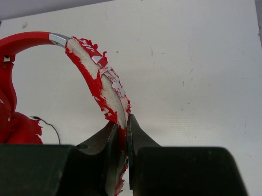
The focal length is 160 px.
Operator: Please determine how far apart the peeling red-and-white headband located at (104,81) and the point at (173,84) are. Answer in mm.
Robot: The distance is about 348 mm.
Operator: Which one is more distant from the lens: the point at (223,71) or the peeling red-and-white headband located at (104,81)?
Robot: The point at (223,71) lies farther out.
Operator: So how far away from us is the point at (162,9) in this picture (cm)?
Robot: It's 51.1 cm away.
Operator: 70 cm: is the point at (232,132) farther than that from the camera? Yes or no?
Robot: No.
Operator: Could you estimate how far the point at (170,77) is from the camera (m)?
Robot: The camera is 0.441 m from the point at (170,77).
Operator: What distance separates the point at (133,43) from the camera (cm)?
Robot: 50.5 cm.
